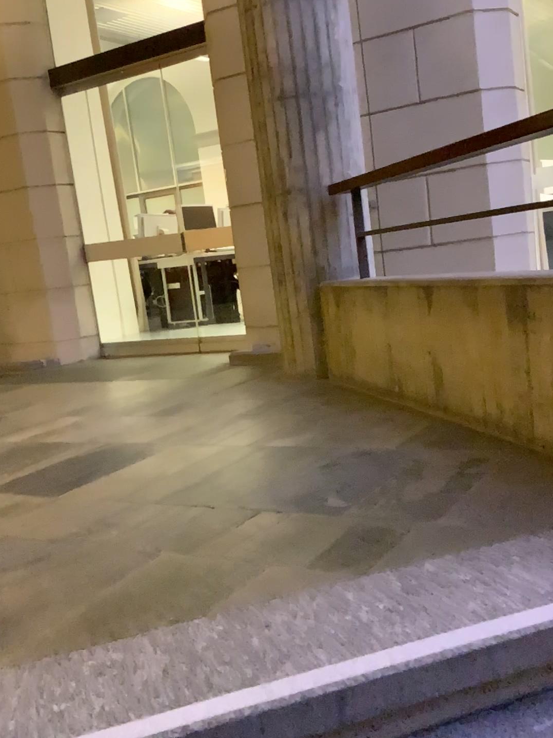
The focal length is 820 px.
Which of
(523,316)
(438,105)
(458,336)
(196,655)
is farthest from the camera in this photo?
(438,105)

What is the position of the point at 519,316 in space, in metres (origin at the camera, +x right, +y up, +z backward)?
(0.71, 0.15, -2.38)

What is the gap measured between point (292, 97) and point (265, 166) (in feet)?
1.20

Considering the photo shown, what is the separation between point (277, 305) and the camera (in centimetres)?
429

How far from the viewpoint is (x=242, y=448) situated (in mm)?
2874

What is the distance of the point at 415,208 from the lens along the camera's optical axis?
444cm

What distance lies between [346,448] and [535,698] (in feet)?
4.42

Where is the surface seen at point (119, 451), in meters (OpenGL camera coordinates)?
(-0.58, -0.31, -3.05)

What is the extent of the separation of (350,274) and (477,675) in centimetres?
275

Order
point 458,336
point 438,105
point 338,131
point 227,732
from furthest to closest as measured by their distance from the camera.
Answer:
point 438,105
point 338,131
point 458,336
point 227,732

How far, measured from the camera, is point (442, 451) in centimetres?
252

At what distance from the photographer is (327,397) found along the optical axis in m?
3.58

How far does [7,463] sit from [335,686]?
2131 mm

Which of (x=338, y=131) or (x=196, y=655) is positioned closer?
(x=196, y=655)

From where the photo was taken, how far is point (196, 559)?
1.87 meters

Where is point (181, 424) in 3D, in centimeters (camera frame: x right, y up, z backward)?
(-39, -23, -339)

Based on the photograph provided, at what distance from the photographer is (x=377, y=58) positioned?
4558mm

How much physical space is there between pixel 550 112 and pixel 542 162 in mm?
2964

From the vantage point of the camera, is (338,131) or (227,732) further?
(338,131)

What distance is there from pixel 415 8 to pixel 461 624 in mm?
3855

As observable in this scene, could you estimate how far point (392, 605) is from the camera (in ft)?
4.95

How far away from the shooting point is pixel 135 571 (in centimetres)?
184
